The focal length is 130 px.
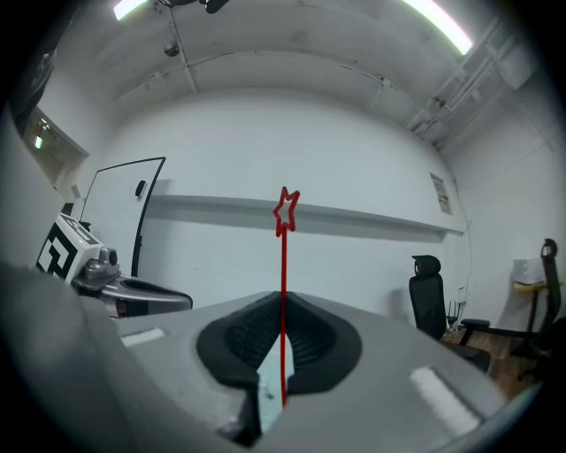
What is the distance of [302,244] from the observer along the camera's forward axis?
962 millimetres

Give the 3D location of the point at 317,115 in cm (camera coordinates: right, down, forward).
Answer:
(34.9, -113.6, 113.0)

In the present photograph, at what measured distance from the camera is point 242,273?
34.39 inches

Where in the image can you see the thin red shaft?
(284,265)

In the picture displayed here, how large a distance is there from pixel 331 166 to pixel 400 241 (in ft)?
3.214

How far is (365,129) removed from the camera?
116.5 centimetres

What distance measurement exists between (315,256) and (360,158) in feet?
3.082

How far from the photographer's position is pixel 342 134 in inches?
42.68

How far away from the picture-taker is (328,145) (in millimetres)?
1022

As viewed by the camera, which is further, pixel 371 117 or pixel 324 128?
pixel 371 117

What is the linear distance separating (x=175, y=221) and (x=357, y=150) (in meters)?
1.698

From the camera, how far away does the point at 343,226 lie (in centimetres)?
102.7

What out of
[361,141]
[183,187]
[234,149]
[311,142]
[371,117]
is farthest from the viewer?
[371,117]

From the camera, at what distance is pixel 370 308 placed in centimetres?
88.7

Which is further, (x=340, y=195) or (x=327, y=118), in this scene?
(x=327, y=118)

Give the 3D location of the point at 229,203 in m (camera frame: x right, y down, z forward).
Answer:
(-0.391, -0.159, 0.909)

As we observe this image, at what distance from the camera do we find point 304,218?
1011 mm

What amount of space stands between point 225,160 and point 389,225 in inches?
60.14
